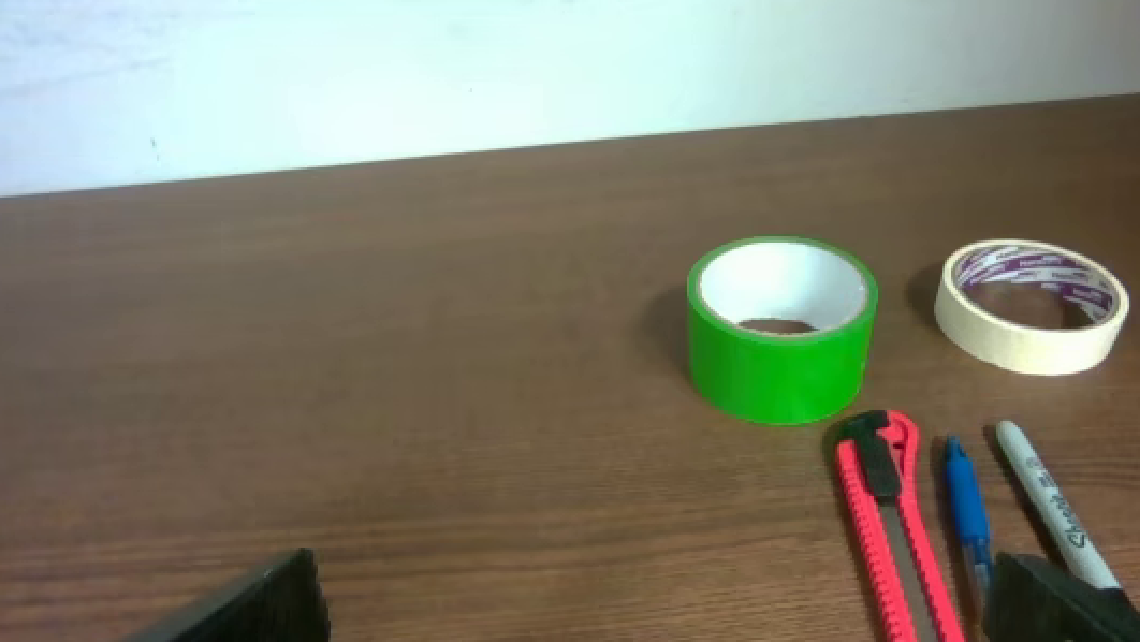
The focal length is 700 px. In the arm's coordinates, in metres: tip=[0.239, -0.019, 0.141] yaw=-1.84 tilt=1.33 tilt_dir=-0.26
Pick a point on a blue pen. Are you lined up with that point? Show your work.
Blue pen: at (965, 497)
Spot straight below the gripper: below the image
Offset right in the image ≈ 0.113 m
Offset up in the image ≈ 0.125 m
Image right, in the arm's axes = (cos(yaw), sin(yaw)) = (cos(-1.84), sin(-1.84)) = (-0.266, -0.964)
Image up, in the arm's axes = (-sin(yaw), cos(yaw)) = (0.964, -0.266)
Move = offset right · image right + offset up · image up = 0.113 · (-0.266, -0.964) + 0.125 · (0.964, -0.266) = (0.090, -0.142) m
Goal = tip + move = (0.239, -0.019) + (0.090, -0.142) = (0.329, -0.161) m
Distance to move = √(0.090² + (-0.142)²) = 0.168 m
Lined up (within 0.02 m)? 0.168 ≥ 0.02, so no
